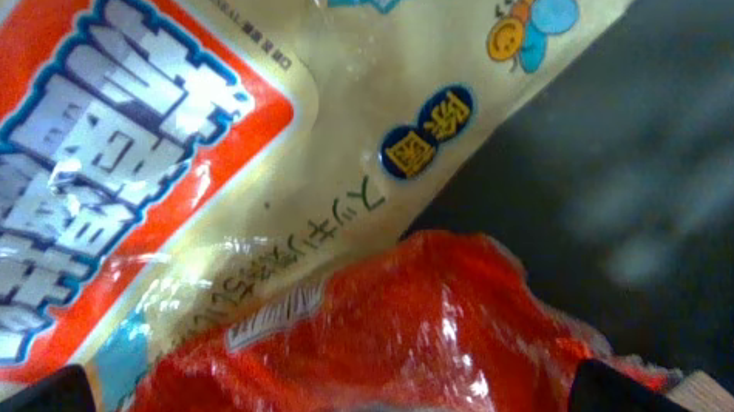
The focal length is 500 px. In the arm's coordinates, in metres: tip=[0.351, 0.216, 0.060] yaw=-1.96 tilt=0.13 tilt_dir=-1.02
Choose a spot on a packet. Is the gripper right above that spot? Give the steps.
Packet: at (108, 175)
Spot straight below the gripper: (328, 377)
Error right in the image ~ -0.038 m
Error up in the image ~ 0.041 m
Image right, in the arm's axes = (cos(yaw), sin(yaw)) = (cos(-1.96), sin(-1.96)) = (-0.379, -0.925)
Image up, in the arm's axes = (-sin(yaw), cos(yaw)) = (0.925, -0.379)
Move = error right * image right + error up * image up = -0.038 * (-0.379, -0.925) + 0.041 * (0.925, -0.379) = (0.052, 0.020) m
New position = tip + move = (0.351, 0.216) + (0.052, 0.020) = (0.403, 0.236) m
Distance to move = sqrt(0.052**2 + 0.020**2) = 0.056 m
Lined up (within 0.02 m)? 0.056 >= 0.02, so no
